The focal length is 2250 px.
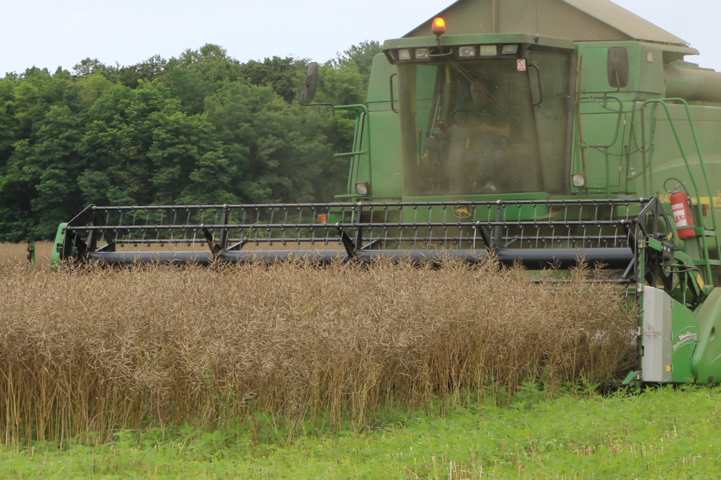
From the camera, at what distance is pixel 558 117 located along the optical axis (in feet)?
60.4

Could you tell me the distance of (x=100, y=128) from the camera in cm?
7667

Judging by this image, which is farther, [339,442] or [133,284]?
[133,284]

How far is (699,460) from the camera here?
34.0ft

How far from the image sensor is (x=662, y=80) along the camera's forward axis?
19.1 metres

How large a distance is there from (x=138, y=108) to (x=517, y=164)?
5979 centimetres

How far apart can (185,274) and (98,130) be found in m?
61.6

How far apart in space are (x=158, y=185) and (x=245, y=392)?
201 ft

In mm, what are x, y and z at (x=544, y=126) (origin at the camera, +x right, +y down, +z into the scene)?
(1499, -923, 18420)

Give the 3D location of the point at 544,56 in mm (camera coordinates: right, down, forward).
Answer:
(1500, -1494, 18353)

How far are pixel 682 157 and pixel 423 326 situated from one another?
4.97 meters

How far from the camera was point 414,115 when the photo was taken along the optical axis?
19037 millimetres

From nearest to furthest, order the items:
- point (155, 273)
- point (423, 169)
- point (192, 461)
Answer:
point (192, 461), point (155, 273), point (423, 169)

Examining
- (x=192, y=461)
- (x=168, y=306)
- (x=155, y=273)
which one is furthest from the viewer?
(x=155, y=273)

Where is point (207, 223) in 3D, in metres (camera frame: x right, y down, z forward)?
(-1.42, -0.16, 20.85)

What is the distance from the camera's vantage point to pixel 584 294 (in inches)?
587

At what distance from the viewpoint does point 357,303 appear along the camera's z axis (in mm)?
13929

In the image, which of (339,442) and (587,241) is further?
(587,241)

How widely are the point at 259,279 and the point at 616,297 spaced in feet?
7.92

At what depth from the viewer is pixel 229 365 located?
12275mm

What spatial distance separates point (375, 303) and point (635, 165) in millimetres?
4771

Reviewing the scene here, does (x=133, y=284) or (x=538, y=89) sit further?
(x=538, y=89)

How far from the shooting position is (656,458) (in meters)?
10.5
